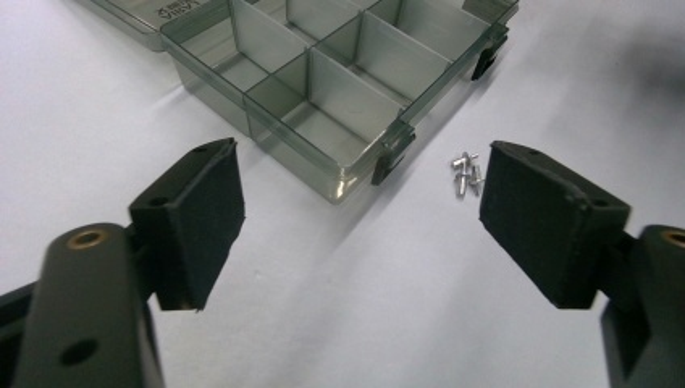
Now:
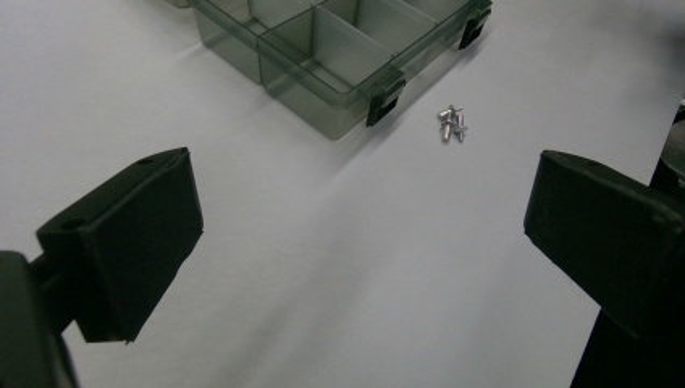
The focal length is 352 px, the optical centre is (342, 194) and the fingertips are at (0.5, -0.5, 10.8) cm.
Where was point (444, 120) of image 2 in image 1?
[458, 170]
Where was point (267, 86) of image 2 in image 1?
[257, 139]
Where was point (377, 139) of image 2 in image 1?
[383, 199]
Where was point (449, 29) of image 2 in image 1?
[462, 66]
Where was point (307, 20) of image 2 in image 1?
[301, 62]
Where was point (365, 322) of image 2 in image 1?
out of view
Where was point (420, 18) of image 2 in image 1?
[431, 57]
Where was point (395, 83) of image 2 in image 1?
[403, 139]
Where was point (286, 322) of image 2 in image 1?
out of view
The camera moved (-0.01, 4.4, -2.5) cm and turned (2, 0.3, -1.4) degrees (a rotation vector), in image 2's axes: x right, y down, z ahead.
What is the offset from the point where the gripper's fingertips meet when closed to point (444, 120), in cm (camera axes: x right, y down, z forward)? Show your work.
Match in image 1: (458, 170)
Lens distortion: small
Without the rotation = (458, 170) rotated by (-2, -0.3, 1.4) degrees = (456, 185)
Parallax in y = 185 - 120 = 65 px
Pixels from centre = 185 - 194 = -9 px
Depth = (focal length * move down - pixels from centre * move ahead) / parallax = (352 * 4.4 - (-9) * (-2.5)) / 65 = (1548.8 - 22.5) / 65 = 1526.3 / 65 = 23.5 cm
Right of the camera = (x - centre x) * depth / focal length = (444 - 342) * 23.5 / 352 = 6.8 cm
Down from the camera = (y - centre y) * depth / focal length = (120 - 194) * 23.5 / 352 = -4.9 cm
From the fingertips = (right, down, depth) - fingertips = (6.8, -4.9, 23.5) - (0.5, -0.5, 10.8) = (6.3, -4.4, 12.7) cm
Between the fingers? no
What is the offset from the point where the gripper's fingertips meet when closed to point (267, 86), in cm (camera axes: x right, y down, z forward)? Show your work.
Match in image 1: (257, 139)
Lens distortion: small
Without the rotation = (257, 139) rotated by (-2, -0.3, 1.4) degrees = (257, 149)
Parallax in y = 149 - 86 = 63 px
Pixels from centre = 149 - 194 = -45 px
Depth = (focal length * move down - pixels from centre * move ahead) / parallax = (352 * 4.4 - (-45) * (-2.5)) / 63 = (1548.8 - 112.5) / 63 = 1436.3 / 63 = 22.8 cm
Right of the camera = (x - centre x) * depth / focal length = (267 - 342) * 22.8 / 352 = -4.9 cm
Down from the camera = (y - centre y) * depth / focal length = (86 - 194) * 22.8 / 352 = -7.0 cm
From the fingertips = (right, down, depth) - fingertips = (-4.9, -7.0, 22.8) - (0.5, -0.5, 10.8) = (-5.4, -6.5, 12.0) cm
Between the fingers? no
